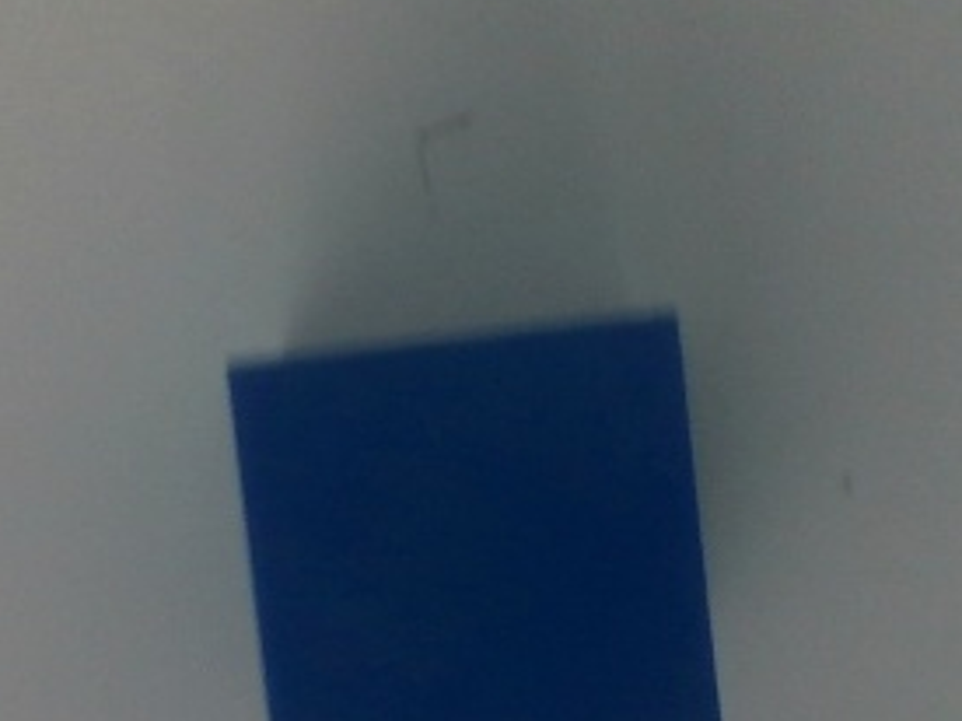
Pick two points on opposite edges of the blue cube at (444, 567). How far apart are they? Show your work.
True size ≈ 5.0 cm
Edge pixels: (256, 588), (698, 539)
Size in the image = √((698 − 256)² + (588 − 539)²) = 445 px
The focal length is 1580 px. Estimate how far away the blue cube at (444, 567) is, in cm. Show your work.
Depth = focal length × true size ÷ size in the image = 1580 × 5.0 ÷ 445 = 17.8 cm
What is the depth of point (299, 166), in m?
0.226
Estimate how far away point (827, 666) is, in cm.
22.8
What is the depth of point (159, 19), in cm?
22.6
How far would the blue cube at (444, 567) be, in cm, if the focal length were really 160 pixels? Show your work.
Depth = focal length × true size ÷ size in the image = 160 × 5.0 ÷ 445 = 1.8 cm
